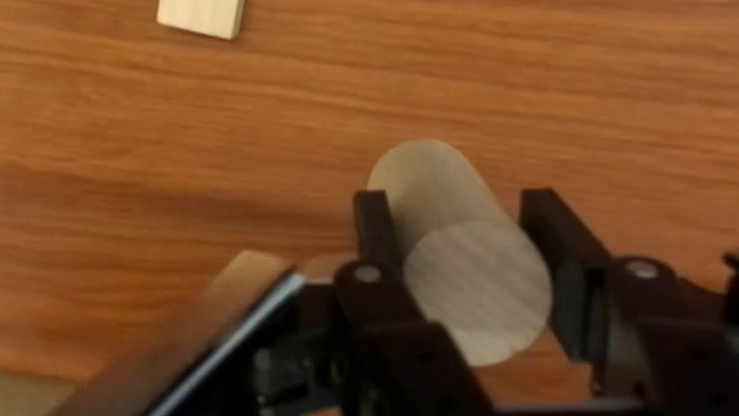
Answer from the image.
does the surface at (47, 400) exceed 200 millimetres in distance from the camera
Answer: yes
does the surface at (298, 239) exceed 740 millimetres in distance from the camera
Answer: no
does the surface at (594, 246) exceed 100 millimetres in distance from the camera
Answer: yes
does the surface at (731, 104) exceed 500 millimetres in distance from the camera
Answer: no
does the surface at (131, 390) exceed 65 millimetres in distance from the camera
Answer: yes
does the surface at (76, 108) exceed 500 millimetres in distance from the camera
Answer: no
